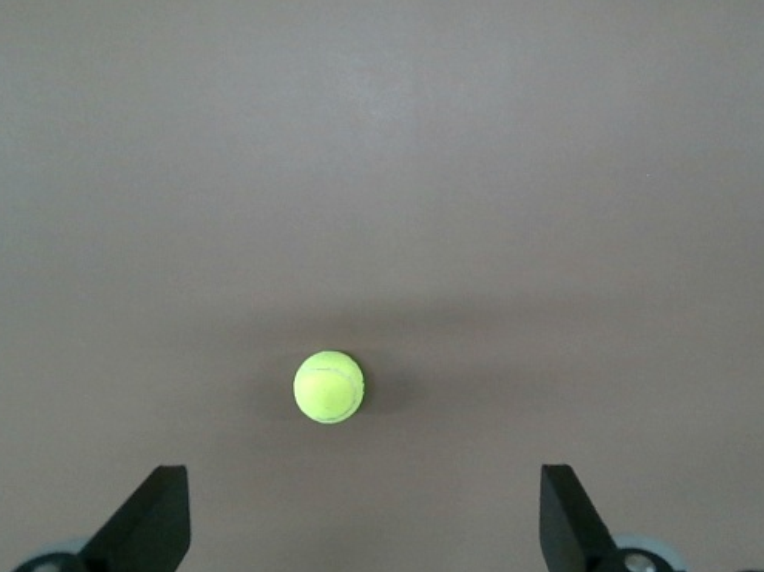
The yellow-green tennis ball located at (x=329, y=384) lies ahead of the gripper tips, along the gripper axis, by 14.9 inches.
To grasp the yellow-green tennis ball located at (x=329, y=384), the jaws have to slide left.
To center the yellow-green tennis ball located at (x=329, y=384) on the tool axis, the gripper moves 2.3 inches to the left and 3.7 inches down.
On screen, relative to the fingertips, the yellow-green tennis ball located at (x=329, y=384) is higher.
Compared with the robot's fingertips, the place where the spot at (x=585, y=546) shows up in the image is lower.
